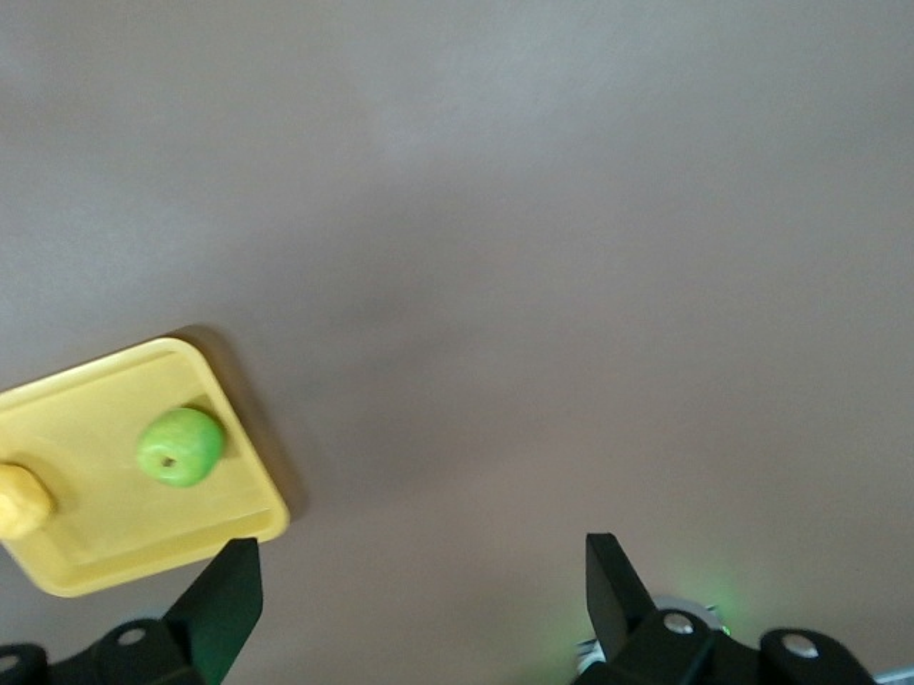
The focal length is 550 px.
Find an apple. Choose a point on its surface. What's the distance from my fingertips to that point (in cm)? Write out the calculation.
Where the fingertips would meet: pixel (424, 545), depth ≈ 16.4 cm
Apple: pixel (182, 443), depth ≈ 55.9 cm
Forward = object depth − fingertip depth = 55.9 − 16.4 = 39.5 cm
Right of the fingertips ≈ -27.2 cm
Down from the fingertips ≈ 4.0 cm
Total distance = √(forward² + right² + down²) = √(39.5² + (-27.2)² + 4.0²) = 48.1 cm
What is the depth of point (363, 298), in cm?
57.0
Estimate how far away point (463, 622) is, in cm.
72.5
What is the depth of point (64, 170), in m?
0.525
